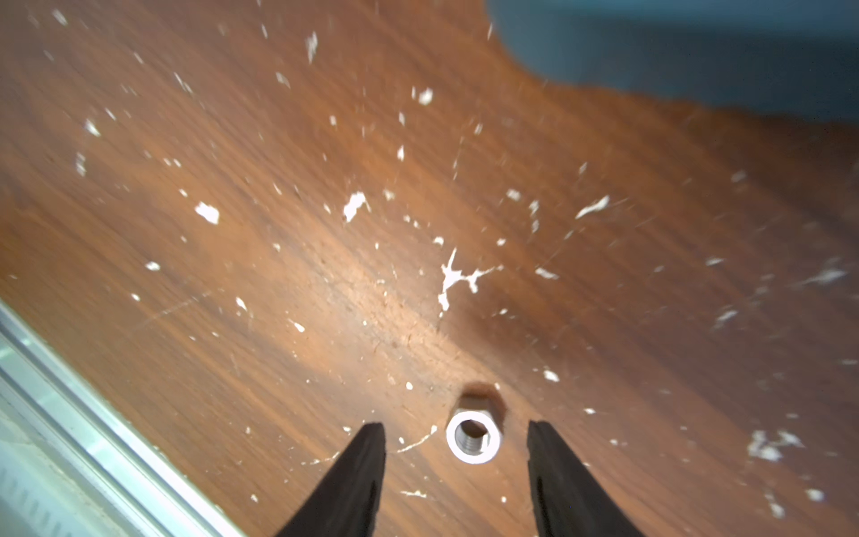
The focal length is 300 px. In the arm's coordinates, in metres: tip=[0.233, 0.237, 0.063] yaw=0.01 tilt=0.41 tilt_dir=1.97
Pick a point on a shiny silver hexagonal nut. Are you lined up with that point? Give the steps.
Shiny silver hexagonal nut: at (472, 431)
Where the gripper would land: (472, 377)
Offset right in the picture ≈ 0.001 m
Offset up in the picture ≈ -0.023 m
Picture right, in the arm's axes = (cos(yaw), sin(yaw)) = (cos(0.01), sin(0.01)) = (1.000, 0.010)
Picture up, in the arm's axes = (-sin(yaw), cos(yaw)) = (-0.010, 1.000)
Move = offset right × picture right + offset up × picture up = 0.001 × (1.000, 0.010) + (-0.023) × (-0.010, 1.000) = (0.001, -0.023) m
Target = tip + move = (0.233, 0.237) + (0.001, -0.023) = (0.234, 0.214) m
Distance to move = √(0.001² + (-0.023)²) = 0.023 m
Lined up (within 0.02 m)? 0.023 ≥ 0.02, so no
